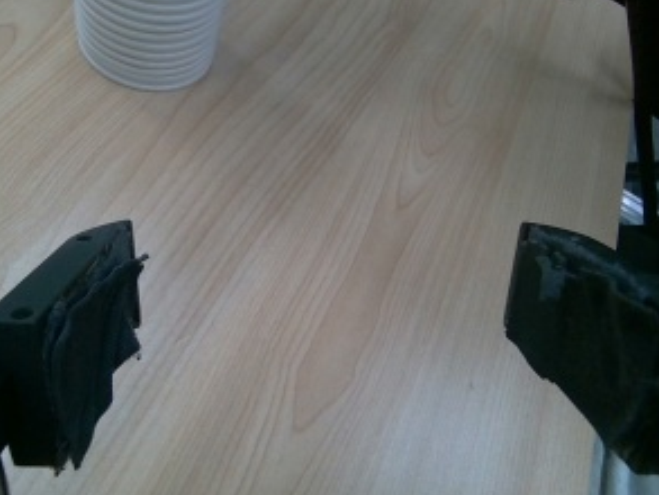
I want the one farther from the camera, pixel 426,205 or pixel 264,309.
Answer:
pixel 426,205
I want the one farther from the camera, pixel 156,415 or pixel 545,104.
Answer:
pixel 545,104
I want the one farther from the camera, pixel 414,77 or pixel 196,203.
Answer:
pixel 414,77
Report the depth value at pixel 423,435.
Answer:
approximately 21.0cm
